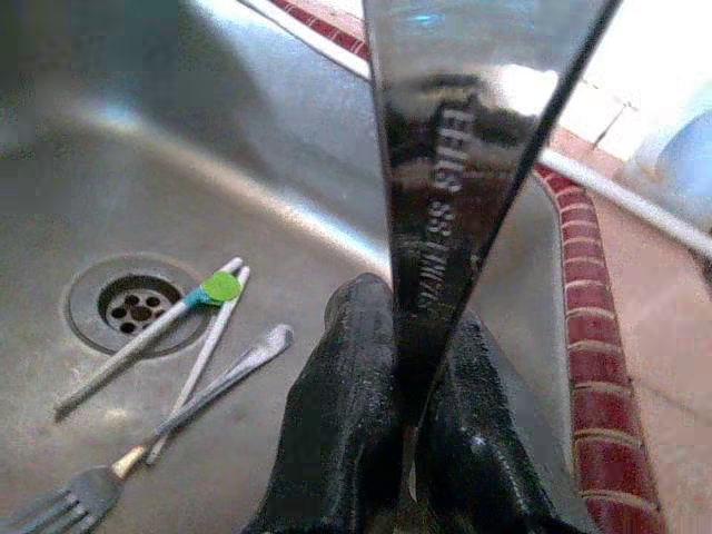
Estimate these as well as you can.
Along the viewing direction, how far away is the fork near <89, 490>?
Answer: Roughly 210mm
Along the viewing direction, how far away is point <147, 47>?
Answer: Roughly 334mm
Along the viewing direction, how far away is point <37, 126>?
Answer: Roughly 340mm
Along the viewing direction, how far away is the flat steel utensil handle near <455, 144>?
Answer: Roughly 53mm
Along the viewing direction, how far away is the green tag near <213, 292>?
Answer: Roughly 300mm
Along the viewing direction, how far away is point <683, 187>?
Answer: Roughly 258mm
